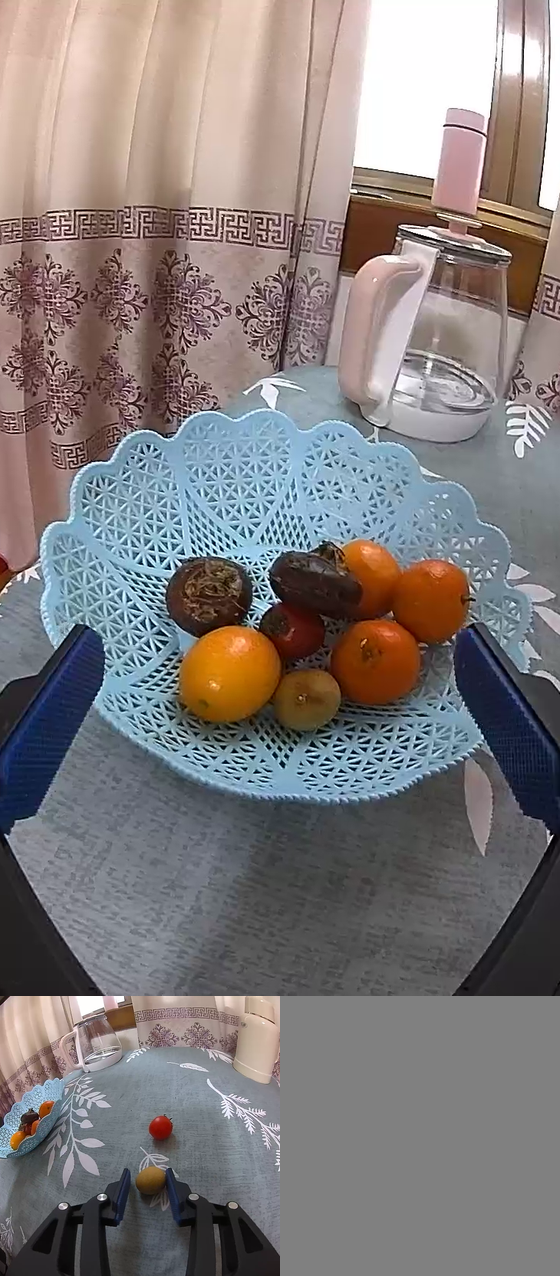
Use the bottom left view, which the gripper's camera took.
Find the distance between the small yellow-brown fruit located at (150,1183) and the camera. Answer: 10.9 cm, roughly.
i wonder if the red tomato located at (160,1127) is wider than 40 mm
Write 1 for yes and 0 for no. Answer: 0
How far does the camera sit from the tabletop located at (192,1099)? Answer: Approximately 19.9 cm.
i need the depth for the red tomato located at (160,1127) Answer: It's 14.7 cm away.
